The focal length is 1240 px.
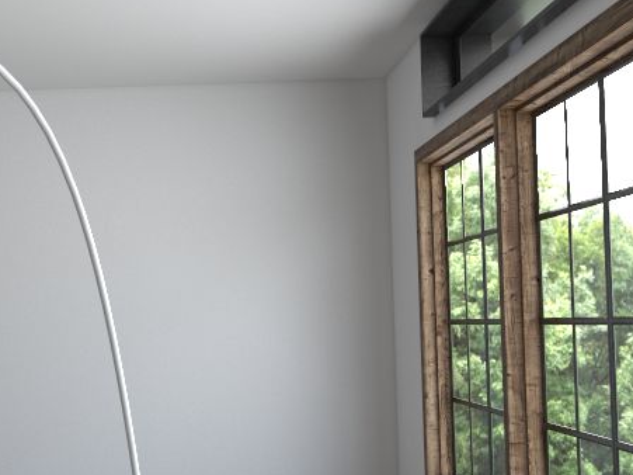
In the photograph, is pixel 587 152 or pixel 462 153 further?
pixel 462 153

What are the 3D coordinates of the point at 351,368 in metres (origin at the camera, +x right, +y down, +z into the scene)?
(0.22, 0.84, 8.01)

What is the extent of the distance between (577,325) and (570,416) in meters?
0.38

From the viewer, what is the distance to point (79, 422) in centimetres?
779

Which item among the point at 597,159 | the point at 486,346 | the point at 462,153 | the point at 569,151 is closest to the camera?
the point at 597,159

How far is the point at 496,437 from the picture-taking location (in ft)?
20.2

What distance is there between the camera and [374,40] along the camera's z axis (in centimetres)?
704

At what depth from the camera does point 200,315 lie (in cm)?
793

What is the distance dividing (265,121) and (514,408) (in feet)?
10.8

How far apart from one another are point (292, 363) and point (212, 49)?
212 cm

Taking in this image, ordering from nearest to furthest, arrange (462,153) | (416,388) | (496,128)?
(496,128) < (462,153) < (416,388)

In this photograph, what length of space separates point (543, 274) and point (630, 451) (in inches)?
44.5

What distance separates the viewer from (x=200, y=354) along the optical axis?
7.91 m

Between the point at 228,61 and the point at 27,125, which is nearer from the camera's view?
the point at 228,61

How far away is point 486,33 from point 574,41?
174 cm

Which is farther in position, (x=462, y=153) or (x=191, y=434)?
(x=191, y=434)

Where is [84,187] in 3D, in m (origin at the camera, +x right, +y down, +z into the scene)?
(-1.49, -0.32, 7.90)

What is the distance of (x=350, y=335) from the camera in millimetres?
8020

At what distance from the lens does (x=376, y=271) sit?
807cm

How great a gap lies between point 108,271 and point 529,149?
11.1 ft

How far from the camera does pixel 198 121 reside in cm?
801

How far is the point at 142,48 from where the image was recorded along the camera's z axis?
6907 mm

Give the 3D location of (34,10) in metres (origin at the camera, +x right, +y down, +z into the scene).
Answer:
(-1.37, -1.11, 5.95)
